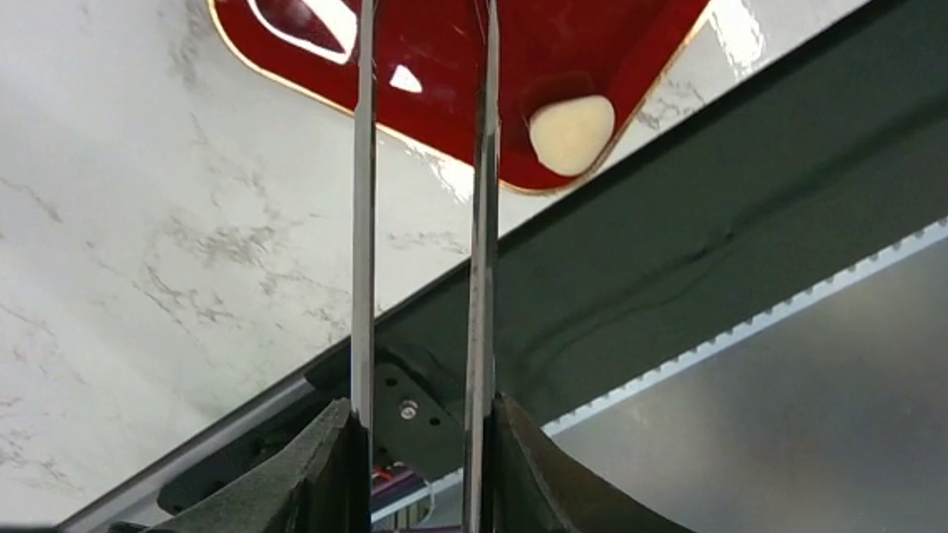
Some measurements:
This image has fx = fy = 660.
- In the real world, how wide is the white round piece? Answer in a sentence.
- In reality, the white round piece is 1.3 inches wide.
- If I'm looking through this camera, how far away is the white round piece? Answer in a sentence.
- Looking through the camera, the white round piece is about 10.5 inches away.
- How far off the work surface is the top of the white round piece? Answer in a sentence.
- The top of the white round piece is 0.8 inches above the work surface.
